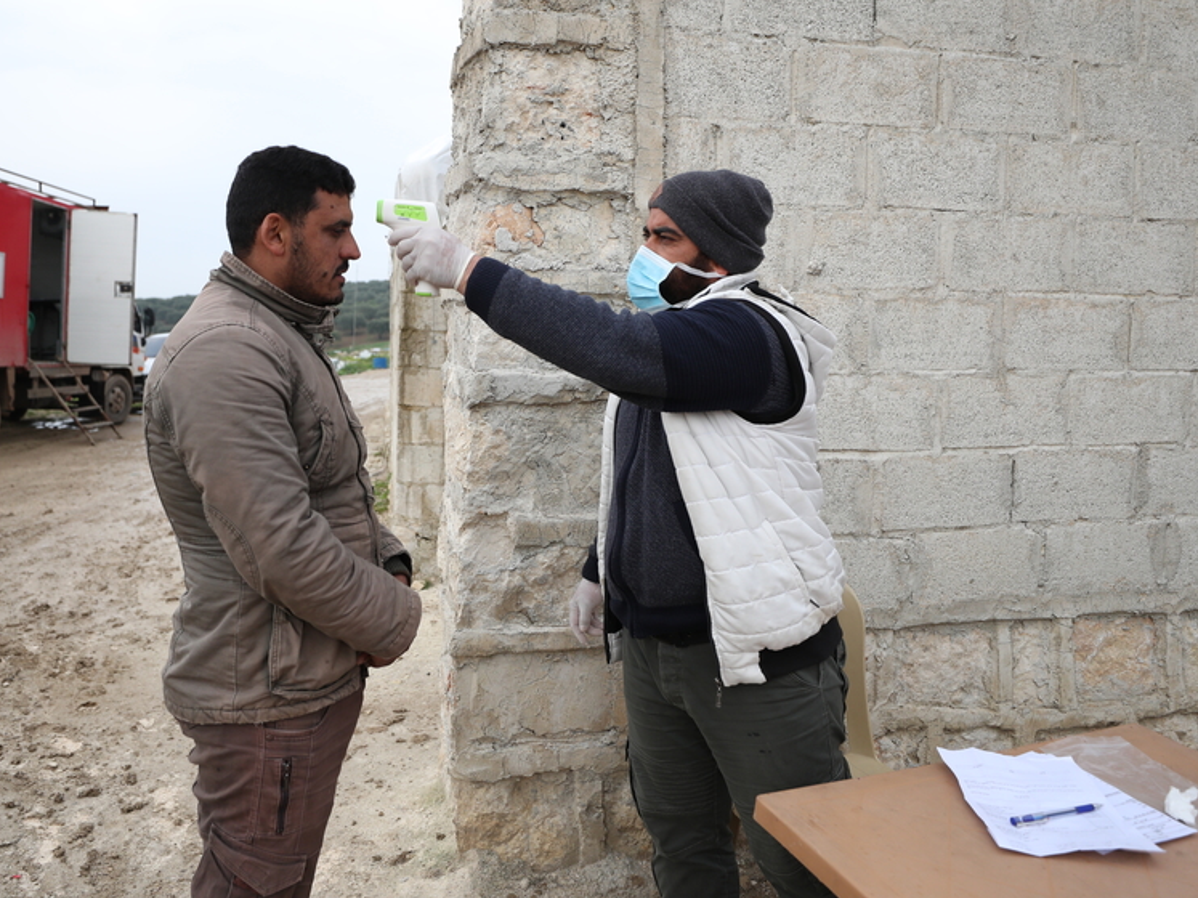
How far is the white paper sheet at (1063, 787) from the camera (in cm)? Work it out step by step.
Edges: (940, 749), (1159, 849)
Physical size ≈ 41.7 cm
Size in pixels = sqrt((1159 - 940)^2 + (849 - 749)^2) = 241 px
Focal length ≈ 930 px
Distance = focal length * physical size / size in pixels = 930 * 41.7 / 241 = 160.9 cm
